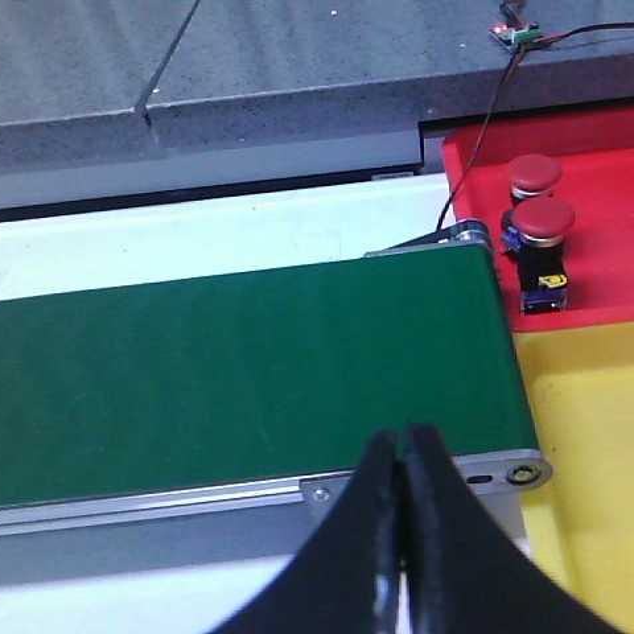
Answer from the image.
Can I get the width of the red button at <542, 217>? 1.5 inches
